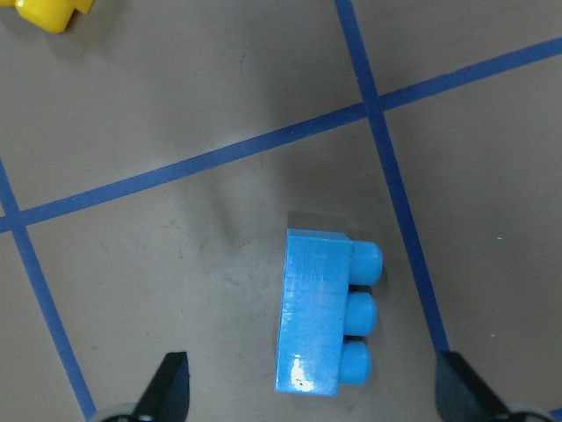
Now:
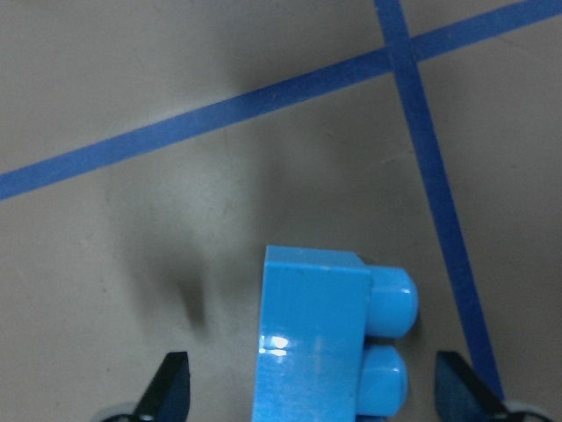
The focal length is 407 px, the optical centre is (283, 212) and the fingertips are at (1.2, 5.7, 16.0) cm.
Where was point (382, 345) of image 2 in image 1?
[361, 292]
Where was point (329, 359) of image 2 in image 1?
[327, 296]
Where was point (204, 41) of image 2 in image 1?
[248, 97]
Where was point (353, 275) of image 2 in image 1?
[342, 244]
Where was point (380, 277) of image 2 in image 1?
[359, 246]
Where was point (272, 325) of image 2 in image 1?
[292, 275]
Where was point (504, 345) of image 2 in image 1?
[444, 295]
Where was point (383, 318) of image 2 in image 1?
[361, 272]
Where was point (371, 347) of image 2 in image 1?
[354, 292]
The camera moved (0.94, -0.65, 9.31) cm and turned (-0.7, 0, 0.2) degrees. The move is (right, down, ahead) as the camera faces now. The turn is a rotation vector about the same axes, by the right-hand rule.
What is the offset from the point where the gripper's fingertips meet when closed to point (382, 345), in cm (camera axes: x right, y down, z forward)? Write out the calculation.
Match in image 1: (361, 292)
Lens distortion: small
With the camera's turn undone = (361, 292) rotated by (0.7, 0, -0.2) degrees = (361, 287)
Disparity in y = 287 - 345 = -58 px
Pixels from centre = 287 - 212 = 75 px
Depth = (focal length · move down - pixels from centre · move ahead) / disparity = (407 · (-0.65) - 75 · 9.31) / (-58) = (-264.55 - 698.25) / (-58) = -962.8 / (-58) = 16.6 cm
Right of the camera = (x - centre x) · depth / focal length = (382 - 283) · 16.6 / 407 = 4.0 cm
Down from the camera = (y - centre y) · depth / focal length = (345 - 212) · 16.6 / 407 = 5.4 cm
From the fingertips = (right, down, depth) - fingertips = (4.0, 5.4, 16.6) - (1.2, 5.7, 16.0) = (2.8, -0.3, 0.6) cm
Between the fingers? maybe
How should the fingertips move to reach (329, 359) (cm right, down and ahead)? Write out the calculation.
Match in image 1: (327, 296)
Lens distortion: small
With the camera's turn undone = (327, 296) rotated by (0.7, 0, -0.2) degrees = (327, 291)
Disparity in y = 291 - 359 = -68 px
Pixels from centre = 291 - 212 = 79 px
Depth = (focal length · move down - pixels from centre · move ahead) / disparity = (407 · (-0.65) - 79 · 9.31) / (-68) = (-264.55 - 735.49) / (-68) = -1000.04 / (-68) = 14.7 cm
Right of the camera = (x - centre x) · depth / focal length = (329 - 283) · 14.7 / 407 = 1.7 cm
Down from the camera = (y - centre y) · depth / focal length = (359 - 212) · 14.7 / 407 = 5.3 cm
From the fingertips = (right, down, depth) - fingertips = (1.7, 5.3, 14.7) - (1.2, 5.7, 16.0) = (0.5, -0.4, -1.3) cm
Between the fingers? yes
